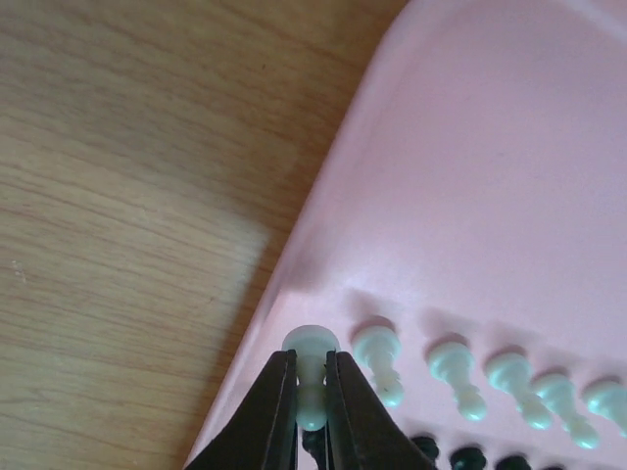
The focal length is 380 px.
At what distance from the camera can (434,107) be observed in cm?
9.1

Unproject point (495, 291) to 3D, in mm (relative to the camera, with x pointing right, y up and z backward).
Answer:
(59, -17, -122)

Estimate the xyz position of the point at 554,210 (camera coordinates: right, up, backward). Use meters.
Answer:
(0.070, 0.008, -0.108)

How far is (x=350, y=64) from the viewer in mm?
87

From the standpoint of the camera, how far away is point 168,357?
129 millimetres

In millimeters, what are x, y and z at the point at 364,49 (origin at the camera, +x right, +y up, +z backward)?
(12, 42, -86)

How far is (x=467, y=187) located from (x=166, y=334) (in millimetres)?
102

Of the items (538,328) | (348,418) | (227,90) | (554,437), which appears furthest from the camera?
(554,437)

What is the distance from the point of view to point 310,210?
0.097 meters

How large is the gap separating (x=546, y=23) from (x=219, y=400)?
132 mm

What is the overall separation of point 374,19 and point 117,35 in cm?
5.6

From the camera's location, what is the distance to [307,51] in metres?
0.085

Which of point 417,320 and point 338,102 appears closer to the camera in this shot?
point 338,102

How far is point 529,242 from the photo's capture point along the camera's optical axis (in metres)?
0.113

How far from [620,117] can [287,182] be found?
0.086 m

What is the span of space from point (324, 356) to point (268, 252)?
3.3cm

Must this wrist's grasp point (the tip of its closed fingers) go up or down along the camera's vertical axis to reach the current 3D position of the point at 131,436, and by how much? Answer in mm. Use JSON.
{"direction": "down", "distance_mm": 44}

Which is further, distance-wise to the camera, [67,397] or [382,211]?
[67,397]

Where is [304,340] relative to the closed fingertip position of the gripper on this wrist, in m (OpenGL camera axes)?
(-0.002, 0.007, -0.005)

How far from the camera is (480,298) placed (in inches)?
4.82

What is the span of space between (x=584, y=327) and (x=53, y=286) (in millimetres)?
174

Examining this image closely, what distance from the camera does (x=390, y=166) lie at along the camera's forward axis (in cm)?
9.7

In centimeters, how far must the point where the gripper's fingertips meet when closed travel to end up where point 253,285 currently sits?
3.4

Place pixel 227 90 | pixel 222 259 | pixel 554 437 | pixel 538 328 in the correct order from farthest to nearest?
pixel 554 437 → pixel 538 328 → pixel 222 259 → pixel 227 90

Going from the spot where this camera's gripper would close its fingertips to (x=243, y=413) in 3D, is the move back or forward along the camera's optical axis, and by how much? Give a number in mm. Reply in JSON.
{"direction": "back", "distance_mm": 33}

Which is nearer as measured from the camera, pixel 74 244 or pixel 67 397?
pixel 74 244

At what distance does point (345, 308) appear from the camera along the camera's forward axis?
0.394ft
